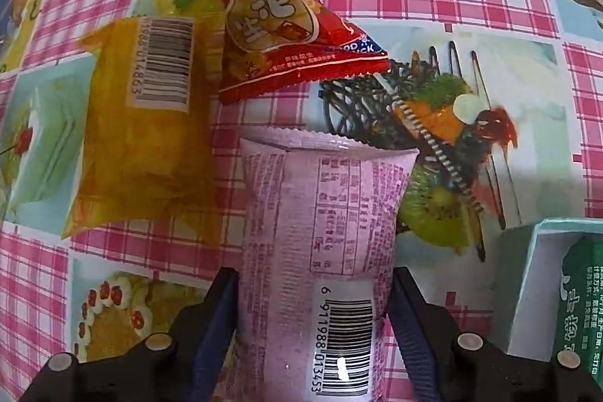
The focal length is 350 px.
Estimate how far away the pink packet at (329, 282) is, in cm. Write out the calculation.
Real size ≈ 4.2 cm
Opposite edges: (243, 275), (388, 288)
Size in pixels = sqrt((388 - 243)^2 + (288 - 275)^2) = 146 px
Distance from the camera = focal length * real size / size in pixels = 350 * 4.2 / 146 = 10.1 cm
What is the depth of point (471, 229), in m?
0.123
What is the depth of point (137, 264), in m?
0.144
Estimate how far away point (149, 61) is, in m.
0.113
